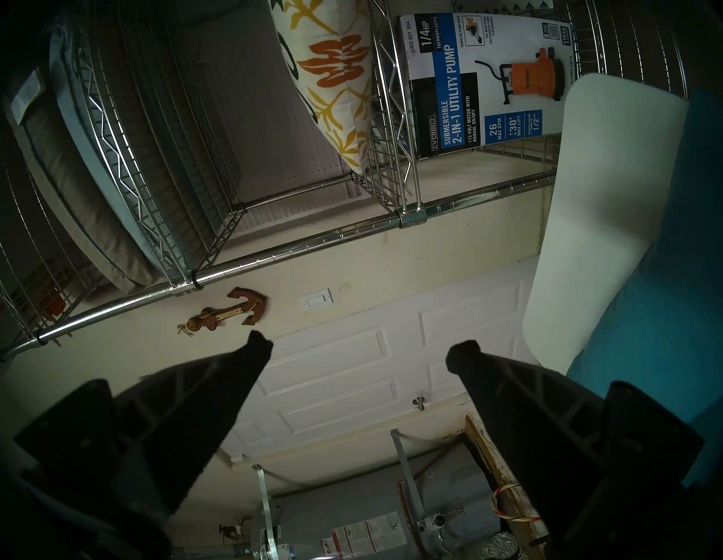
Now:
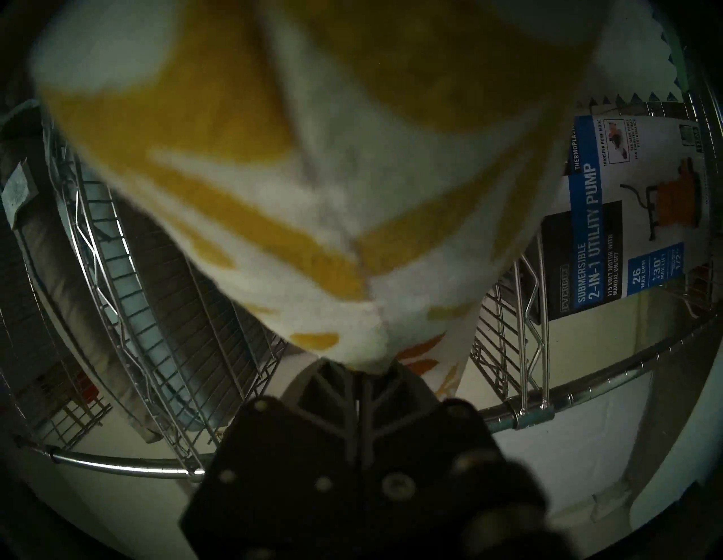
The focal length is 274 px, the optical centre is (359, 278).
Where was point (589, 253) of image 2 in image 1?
[451, 108]
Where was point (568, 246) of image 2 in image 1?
[433, 102]
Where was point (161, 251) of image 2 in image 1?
[136, 124]
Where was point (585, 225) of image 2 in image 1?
[446, 87]
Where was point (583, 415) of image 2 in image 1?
[496, 293]
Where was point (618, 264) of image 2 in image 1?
[475, 118]
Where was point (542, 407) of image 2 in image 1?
[418, 211]
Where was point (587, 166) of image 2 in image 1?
[446, 46]
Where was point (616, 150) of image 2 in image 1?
[472, 36]
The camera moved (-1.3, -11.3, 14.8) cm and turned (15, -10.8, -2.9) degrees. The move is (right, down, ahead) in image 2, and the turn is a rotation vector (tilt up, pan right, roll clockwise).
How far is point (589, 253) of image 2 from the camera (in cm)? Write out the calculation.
Match in image 1: (451, 108)
Lens distortion: too large to triangulate
Depth ~ 24.9 cm
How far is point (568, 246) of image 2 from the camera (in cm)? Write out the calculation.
Match in image 1: (433, 102)
Lens distortion: too large to triangulate
Depth ~ 24.7 cm
